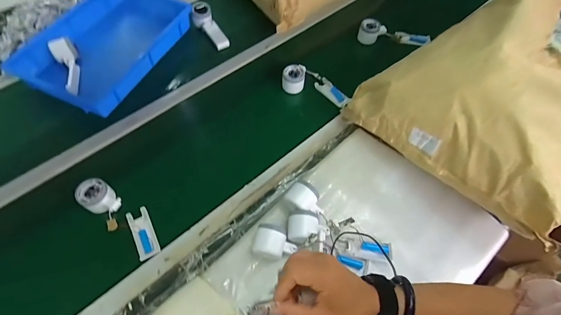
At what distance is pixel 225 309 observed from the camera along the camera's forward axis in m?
0.53

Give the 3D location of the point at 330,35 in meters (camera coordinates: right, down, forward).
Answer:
(0.160, -0.388, 0.955)

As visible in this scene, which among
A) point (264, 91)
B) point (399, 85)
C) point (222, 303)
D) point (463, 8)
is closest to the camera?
point (222, 303)

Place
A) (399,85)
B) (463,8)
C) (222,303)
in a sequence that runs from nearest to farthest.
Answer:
(222,303), (399,85), (463,8)

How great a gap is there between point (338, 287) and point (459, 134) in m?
0.41

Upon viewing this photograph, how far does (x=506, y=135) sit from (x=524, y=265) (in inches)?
26.18

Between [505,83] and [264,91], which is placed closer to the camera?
[505,83]

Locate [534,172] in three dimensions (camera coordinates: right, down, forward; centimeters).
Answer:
(41.4, 2.4, 48.8)

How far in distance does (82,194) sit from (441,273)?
73.6 centimetres

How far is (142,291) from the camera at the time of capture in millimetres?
550

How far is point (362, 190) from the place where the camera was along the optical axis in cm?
68.5

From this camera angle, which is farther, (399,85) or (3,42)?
(3,42)

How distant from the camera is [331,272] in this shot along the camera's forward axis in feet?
1.05

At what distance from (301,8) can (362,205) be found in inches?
22.96

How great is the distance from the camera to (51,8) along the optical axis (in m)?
0.88

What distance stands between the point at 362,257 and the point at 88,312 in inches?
20.17

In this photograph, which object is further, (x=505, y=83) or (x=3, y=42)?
(x=3, y=42)

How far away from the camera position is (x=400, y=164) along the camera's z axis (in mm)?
695

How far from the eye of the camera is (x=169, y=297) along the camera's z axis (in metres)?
0.54

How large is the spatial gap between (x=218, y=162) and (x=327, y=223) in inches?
14.70

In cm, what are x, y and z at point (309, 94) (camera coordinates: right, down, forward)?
(7.8, -16.9, 80.7)

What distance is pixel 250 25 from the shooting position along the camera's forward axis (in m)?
1.07

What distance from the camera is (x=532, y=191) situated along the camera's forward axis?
49.9 cm
